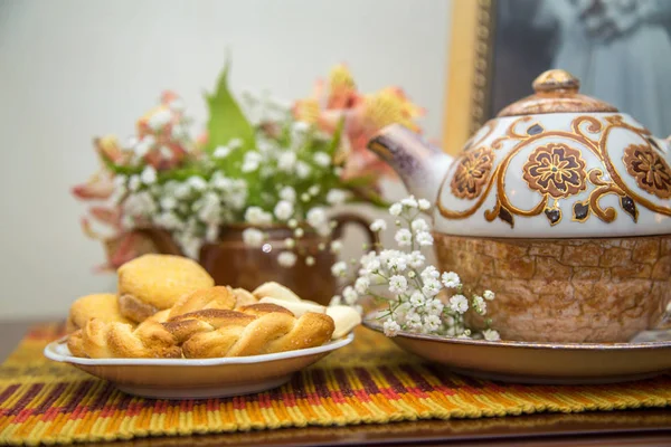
Measure the straight-line distance from the flower bouquet located at x=244, y=172 to the teapot lid located at x=556, y=97. (in m)
0.252
Roughly how far is the white plate located at x=196, y=371 from the braided pastry located at x=248, y=332 in the actual scene? (in m)
0.032
how long the white plate in real life
(in m)
0.153
From the small white flower sprig located at x=413, y=283, how far is the glazed brown pot located at x=264, y=258? (in m)
0.152
Which is further off, the glazed brown pot located at x=264, y=258 or the braided pastry located at x=248, y=332?
glazed brown pot
